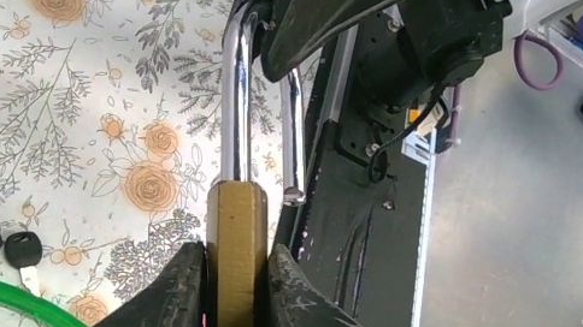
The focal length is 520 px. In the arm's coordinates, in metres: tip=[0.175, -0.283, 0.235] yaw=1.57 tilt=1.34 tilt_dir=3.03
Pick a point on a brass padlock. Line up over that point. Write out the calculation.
Brass padlock: pixel (236, 293)
Going straight down, the gripper lands at: (234, 255)
Gap right in the picture ≈ -0.010 m
Gap up in the picture ≈ -0.018 m
Picture right, in the arm's axes = (cos(yaw), sin(yaw)) = (cos(1.57), sin(1.57)) = (0.001, 1.000)
Picture up, in the arm's axes = (-sin(yaw), cos(yaw)) = (-1.000, 0.001)
Move = gap right · picture right + gap up · picture up = -0.010 · (0.001, 1.000) + (-0.018) · (-1.000, 0.001) = (0.018, -0.010) m
New position = tip + move = (0.175, -0.283) + (0.018, -0.010) = (0.193, -0.293) m
Length of the move = √(0.018² + (-0.010)²) = 0.021 m
Lined up before moving (within 0.02 m)? 0.021 ≥ 0.02, so no
